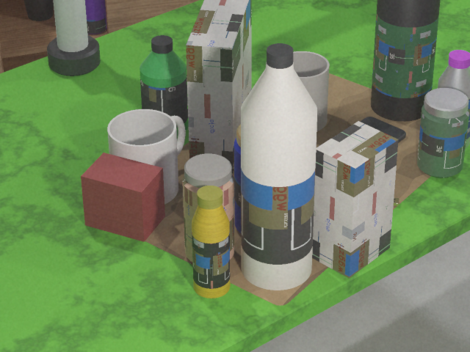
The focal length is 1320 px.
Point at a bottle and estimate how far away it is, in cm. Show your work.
Position in the image: (277, 176)
Opposite edges: (241, 166), (315, 166)
Apparent span = 315 − 241 = 74 px
True span ≈ 8.6 cm
Distance = focal length × true span ÷ apparent span = 1320 × 8.6 ÷ 74 = 153.4 cm
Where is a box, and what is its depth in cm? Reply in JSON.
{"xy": [218, 75], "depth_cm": 172.5}
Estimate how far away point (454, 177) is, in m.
1.80
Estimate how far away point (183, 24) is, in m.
2.17
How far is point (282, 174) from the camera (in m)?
1.51
